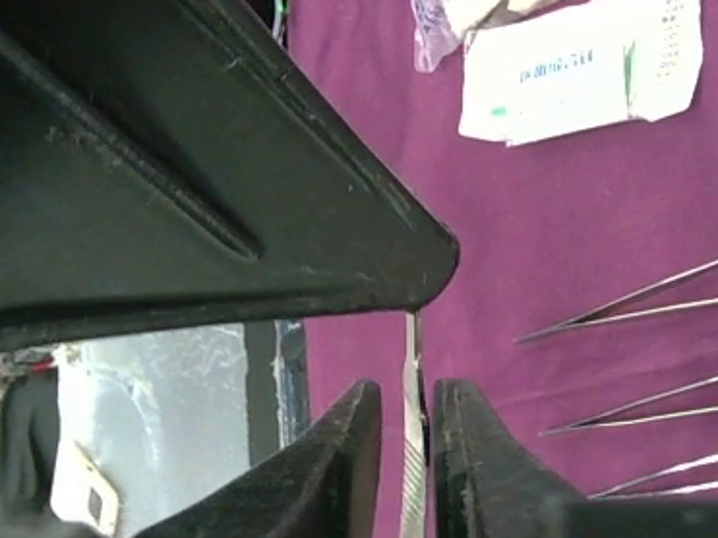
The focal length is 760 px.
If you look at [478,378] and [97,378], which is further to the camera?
[97,378]

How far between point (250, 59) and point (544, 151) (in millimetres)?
247

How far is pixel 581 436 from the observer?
303 millimetres

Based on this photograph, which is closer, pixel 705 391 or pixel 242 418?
pixel 705 391

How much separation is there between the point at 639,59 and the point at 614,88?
0.01 metres

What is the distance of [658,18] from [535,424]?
17.4 centimetres

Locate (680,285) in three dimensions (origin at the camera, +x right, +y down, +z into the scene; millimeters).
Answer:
(120, 6, 273)

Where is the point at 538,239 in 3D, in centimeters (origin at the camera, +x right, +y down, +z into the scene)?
(8.0, -1.3, 33.3)

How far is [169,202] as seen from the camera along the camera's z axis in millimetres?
113

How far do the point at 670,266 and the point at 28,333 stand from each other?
0.23m

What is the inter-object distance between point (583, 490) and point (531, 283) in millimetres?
92

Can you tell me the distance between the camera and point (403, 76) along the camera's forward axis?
1.400 feet

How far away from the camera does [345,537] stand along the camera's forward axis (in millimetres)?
75

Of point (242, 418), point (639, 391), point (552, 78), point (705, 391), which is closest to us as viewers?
point (705, 391)

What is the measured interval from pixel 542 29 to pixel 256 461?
338 millimetres

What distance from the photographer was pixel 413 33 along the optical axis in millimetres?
423

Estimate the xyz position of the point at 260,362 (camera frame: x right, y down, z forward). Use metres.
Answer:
(-0.067, 0.065, 0.534)

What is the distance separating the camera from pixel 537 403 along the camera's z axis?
0.32 meters

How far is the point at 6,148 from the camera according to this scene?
0.10 m

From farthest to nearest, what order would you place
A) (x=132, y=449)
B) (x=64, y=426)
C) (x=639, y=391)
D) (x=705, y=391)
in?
(x=64, y=426) > (x=132, y=449) > (x=639, y=391) > (x=705, y=391)

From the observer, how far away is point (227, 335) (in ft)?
1.91

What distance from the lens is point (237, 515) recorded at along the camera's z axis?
7.7cm

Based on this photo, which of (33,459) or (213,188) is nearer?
(213,188)
